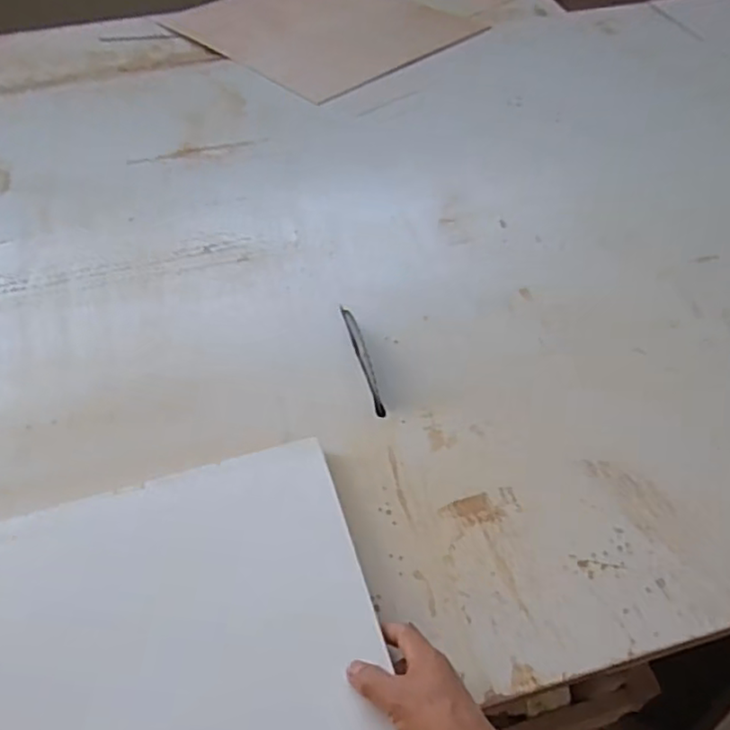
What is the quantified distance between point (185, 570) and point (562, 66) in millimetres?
1072

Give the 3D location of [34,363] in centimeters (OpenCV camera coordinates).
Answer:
(-38.7, -0.2, 74.6)

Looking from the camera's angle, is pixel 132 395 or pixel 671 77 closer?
pixel 132 395

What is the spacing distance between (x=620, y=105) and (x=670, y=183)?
0.215 meters

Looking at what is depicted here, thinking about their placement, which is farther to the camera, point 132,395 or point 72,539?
point 132,395

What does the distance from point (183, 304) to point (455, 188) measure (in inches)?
17.48

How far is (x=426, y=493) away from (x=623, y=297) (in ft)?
1.202

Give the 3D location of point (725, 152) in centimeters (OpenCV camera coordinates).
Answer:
(55.4, -32.6, 97.8)

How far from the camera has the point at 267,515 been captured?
58.9cm

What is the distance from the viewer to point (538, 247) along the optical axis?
0.858 meters

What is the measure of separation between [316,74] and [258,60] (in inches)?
5.69

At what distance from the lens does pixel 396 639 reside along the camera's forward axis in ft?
1.614

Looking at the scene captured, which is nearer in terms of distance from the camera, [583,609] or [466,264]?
[583,609]

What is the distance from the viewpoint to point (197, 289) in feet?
2.729

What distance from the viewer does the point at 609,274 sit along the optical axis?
31.94 inches

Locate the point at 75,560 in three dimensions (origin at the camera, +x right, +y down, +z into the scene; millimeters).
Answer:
(-259, 175, 569)

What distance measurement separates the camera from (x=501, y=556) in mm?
582

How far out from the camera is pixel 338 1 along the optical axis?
5.008 feet

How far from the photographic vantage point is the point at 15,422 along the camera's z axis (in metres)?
0.694

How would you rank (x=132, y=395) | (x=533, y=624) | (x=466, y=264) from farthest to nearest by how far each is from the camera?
(x=466, y=264)
(x=132, y=395)
(x=533, y=624)

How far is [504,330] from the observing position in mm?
764

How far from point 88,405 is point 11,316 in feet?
0.618

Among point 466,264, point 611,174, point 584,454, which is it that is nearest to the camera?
point 584,454
